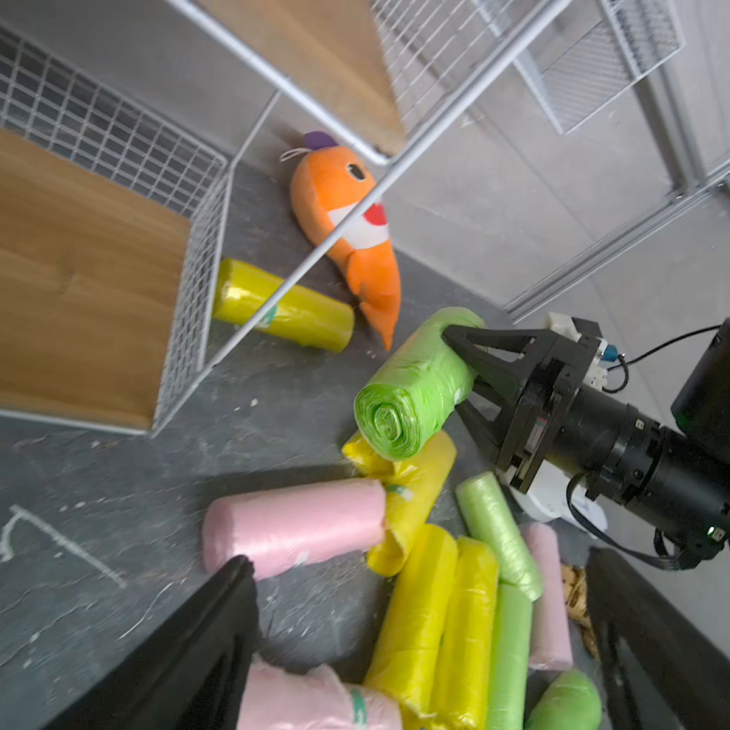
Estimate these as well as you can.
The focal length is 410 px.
Tell me: does a rightward step of the gripper take it toward the pink roll at (293,525)? Write 1 for yes and 0 for no.
0
What's the sideways direction that gets the gripper clear of the yellow roll at (309,317)?
Right
The green roll at (423,381) is the destination. Which way should the yellow roll at (309,317) be pushed: left or right?
Right
Starting at the yellow roll at (309,317) in the picture, would you move down or up to reach the pink roll at (293,525)?
Down
Which way does the green roll at (423,381) have to go in the picture to reach the pink roll at (293,525)? Up or down?
Down
Imagine the robot picked up the yellow roll at (309,317) and placed it at the green roll at (423,381). Would it have moved the object closer to the camera or farther from the camera?
Closer
